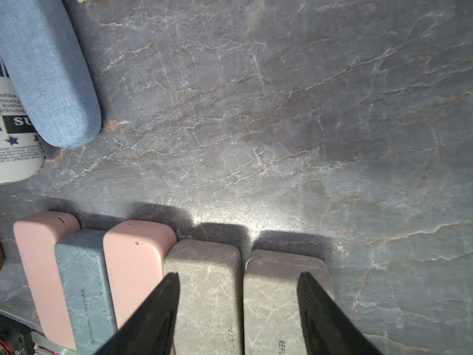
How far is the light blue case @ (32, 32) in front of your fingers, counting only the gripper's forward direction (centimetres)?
Roughly 12.1 centimetres ahead of the tips.

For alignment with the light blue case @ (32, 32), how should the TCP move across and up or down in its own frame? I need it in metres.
Move 0.161 metres left and 0.110 metres up.

